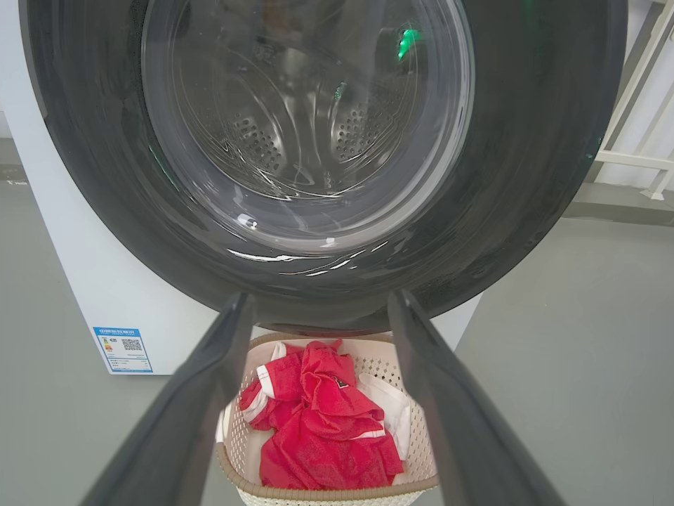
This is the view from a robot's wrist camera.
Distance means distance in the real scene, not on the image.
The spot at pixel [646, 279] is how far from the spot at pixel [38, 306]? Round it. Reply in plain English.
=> Straight-line distance, the spot at pixel [38, 306] to the spot at pixel [646, 279]: 170 centimeters.
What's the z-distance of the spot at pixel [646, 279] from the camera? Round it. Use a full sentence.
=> The z-distance from the camera to the spot at pixel [646, 279] is 115 centimeters.
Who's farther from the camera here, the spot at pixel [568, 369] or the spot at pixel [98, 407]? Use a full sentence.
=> Out of the spot at pixel [568, 369] and the spot at pixel [98, 407], the one further from the camera is the spot at pixel [568, 369].
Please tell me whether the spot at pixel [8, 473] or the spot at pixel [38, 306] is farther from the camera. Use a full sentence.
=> Comparing the spot at pixel [38, 306] and the spot at pixel [8, 473], the more distant object is the spot at pixel [38, 306].
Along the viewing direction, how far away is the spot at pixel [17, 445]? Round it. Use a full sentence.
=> The camera is separated from the spot at pixel [17, 445] by 40 centimeters.
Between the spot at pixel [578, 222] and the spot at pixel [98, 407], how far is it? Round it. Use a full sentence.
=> In the real scene, the spot at pixel [98, 407] and the spot at pixel [578, 222] are separated by 170 centimeters, point to point.
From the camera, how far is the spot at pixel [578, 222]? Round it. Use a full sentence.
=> The spot at pixel [578, 222] is at a depth of 143 centimeters.
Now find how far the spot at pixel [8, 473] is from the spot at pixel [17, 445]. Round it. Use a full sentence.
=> The distance from the spot at pixel [17, 445] to the spot at pixel [8, 473] is 4 centimeters.
